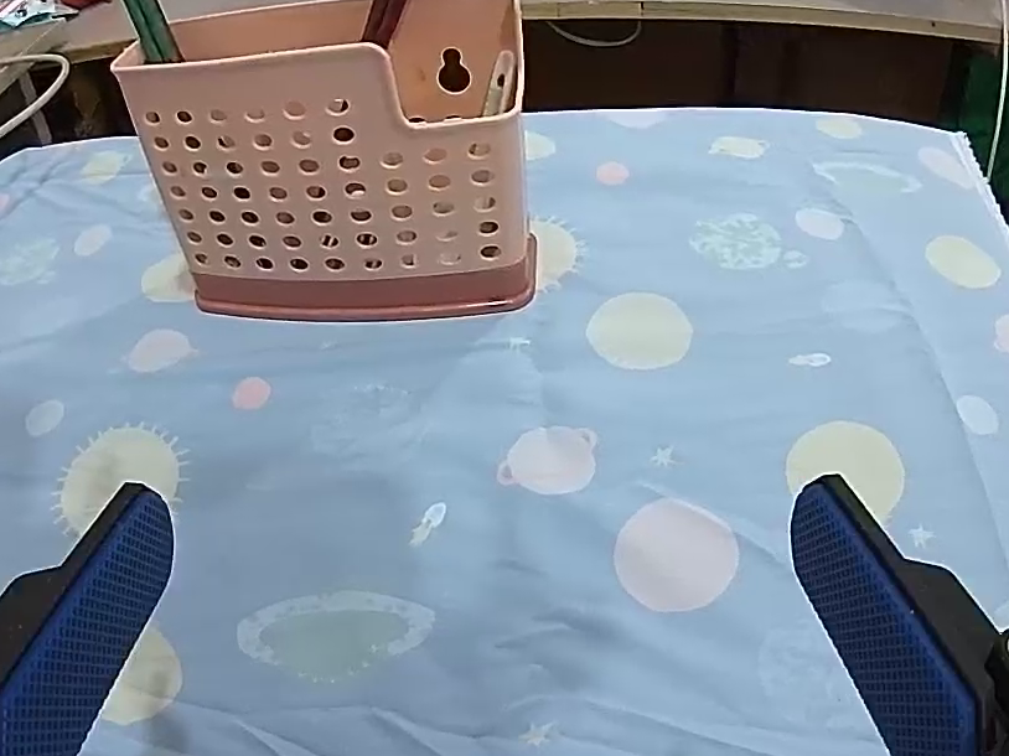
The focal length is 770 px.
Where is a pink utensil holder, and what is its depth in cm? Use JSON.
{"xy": [330, 175], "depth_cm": 33.7}
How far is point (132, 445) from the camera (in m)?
0.332
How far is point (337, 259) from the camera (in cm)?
37.4
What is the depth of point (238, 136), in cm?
32.7
